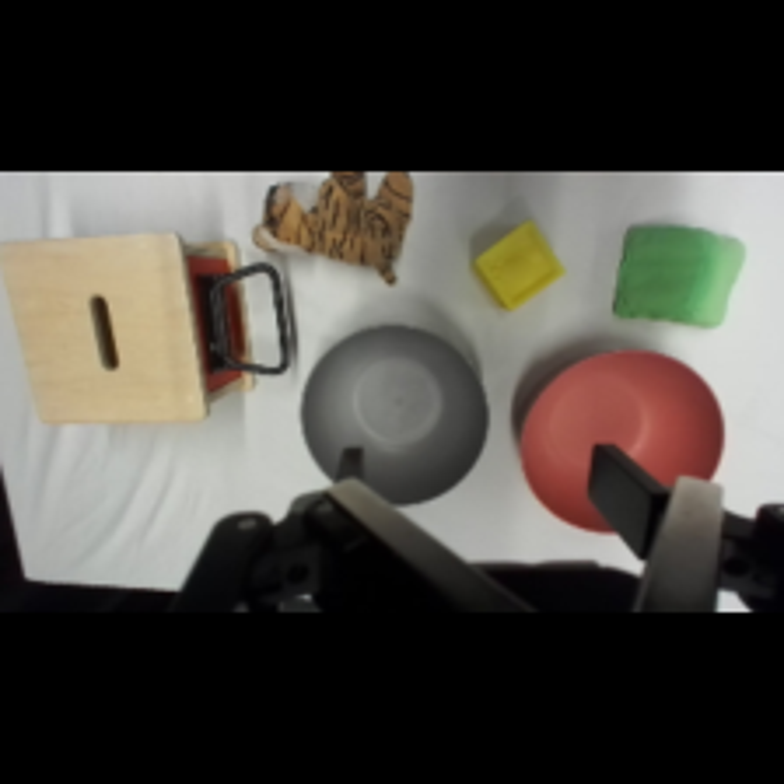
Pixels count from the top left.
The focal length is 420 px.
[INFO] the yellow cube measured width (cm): 5.6
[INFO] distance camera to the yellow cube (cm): 35.9
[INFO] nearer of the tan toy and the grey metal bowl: tan toy
